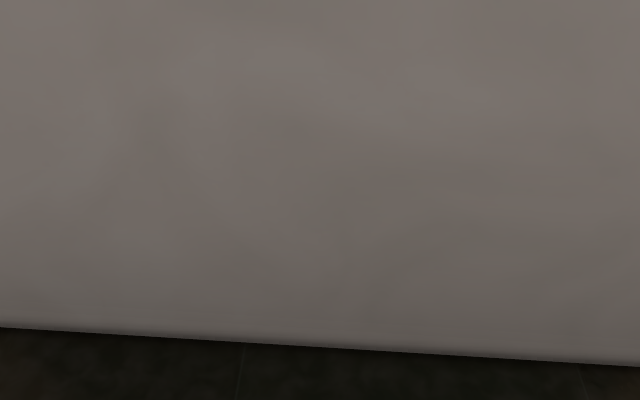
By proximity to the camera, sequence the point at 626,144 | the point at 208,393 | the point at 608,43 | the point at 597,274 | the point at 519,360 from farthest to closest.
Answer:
the point at 519,360 > the point at 208,393 > the point at 597,274 > the point at 626,144 > the point at 608,43

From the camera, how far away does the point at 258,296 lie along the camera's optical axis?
100.8 centimetres

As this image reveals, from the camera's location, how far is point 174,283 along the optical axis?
0.999m

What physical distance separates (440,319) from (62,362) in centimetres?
66.2

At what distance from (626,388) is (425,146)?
60.8 cm

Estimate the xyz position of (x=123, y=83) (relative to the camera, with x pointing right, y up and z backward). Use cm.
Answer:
(-25.3, 15.0, -76.7)

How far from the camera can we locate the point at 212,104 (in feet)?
2.557

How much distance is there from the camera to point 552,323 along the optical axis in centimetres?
101.4

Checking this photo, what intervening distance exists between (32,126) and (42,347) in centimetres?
45.3

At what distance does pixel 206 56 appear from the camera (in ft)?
2.419

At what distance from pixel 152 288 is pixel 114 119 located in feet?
1.087

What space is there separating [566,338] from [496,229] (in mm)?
296

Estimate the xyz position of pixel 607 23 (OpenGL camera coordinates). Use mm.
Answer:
(331, 203, -686)

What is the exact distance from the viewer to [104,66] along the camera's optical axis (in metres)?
0.753

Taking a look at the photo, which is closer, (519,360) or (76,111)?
(76,111)

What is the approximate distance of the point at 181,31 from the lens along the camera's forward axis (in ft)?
2.357

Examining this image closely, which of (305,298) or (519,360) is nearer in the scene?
(305,298)

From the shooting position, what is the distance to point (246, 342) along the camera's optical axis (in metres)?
1.088

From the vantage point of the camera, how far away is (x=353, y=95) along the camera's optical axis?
0.761 m

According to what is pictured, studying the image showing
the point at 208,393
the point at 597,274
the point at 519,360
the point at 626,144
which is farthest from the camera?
the point at 519,360

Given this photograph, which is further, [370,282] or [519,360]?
[519,360]

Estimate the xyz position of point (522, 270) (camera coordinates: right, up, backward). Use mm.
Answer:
(319, -111, -939)

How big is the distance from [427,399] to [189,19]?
71.3 cm
